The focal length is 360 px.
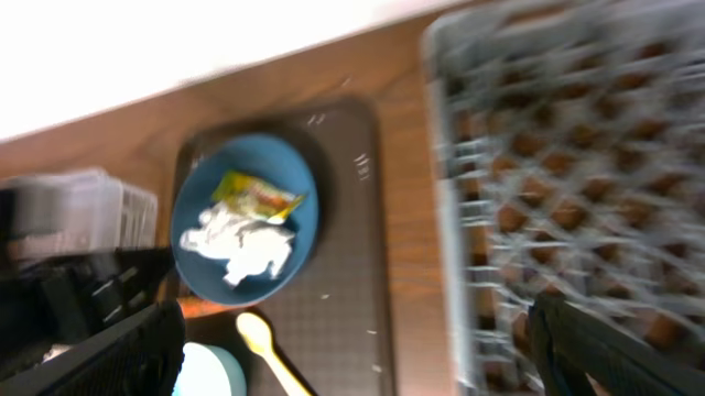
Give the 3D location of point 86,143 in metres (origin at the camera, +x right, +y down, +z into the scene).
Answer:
(-0.466, -0.093, 0.629)

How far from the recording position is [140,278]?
281 millimetres

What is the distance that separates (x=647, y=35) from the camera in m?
0.337

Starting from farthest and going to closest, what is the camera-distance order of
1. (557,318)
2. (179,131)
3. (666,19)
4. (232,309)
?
(179,131) → (232,309) → (666,19) → (557,318)

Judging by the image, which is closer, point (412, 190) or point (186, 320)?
point (412, 190)

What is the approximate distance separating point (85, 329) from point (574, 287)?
399 mm

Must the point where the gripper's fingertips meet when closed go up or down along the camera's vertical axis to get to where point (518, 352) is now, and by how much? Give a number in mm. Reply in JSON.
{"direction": "down", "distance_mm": 111}

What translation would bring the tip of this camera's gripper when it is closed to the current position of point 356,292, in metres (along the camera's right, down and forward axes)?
(0.008, 0.073, 0.308)

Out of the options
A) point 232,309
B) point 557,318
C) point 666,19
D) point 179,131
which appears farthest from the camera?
point 179,131

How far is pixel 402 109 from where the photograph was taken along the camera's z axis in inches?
17.45

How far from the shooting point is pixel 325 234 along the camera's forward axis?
432 millimetres

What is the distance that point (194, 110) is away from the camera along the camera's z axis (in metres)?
0.559

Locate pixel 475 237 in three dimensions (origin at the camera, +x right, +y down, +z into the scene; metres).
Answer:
(0.131, 0.043, 0.372)

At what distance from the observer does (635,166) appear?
0.335m

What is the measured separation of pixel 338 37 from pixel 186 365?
46.7cm

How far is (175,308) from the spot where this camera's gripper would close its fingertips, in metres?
0.045

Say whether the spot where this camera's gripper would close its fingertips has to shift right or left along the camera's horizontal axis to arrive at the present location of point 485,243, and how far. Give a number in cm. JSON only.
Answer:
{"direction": "right", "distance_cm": 14.0}

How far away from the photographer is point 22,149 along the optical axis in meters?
0.688

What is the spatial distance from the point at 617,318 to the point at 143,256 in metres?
0.410

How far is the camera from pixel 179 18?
1.449ft

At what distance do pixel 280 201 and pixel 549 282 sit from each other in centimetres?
30.4

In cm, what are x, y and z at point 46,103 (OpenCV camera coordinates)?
(-51.9, -15.9, 60.8)

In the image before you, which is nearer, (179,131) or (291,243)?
(291,243)

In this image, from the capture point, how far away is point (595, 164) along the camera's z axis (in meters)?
0.341

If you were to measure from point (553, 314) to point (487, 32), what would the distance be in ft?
1.122

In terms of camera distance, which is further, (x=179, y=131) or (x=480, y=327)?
(x=179, y=131)

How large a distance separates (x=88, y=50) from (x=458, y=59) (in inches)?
19.33
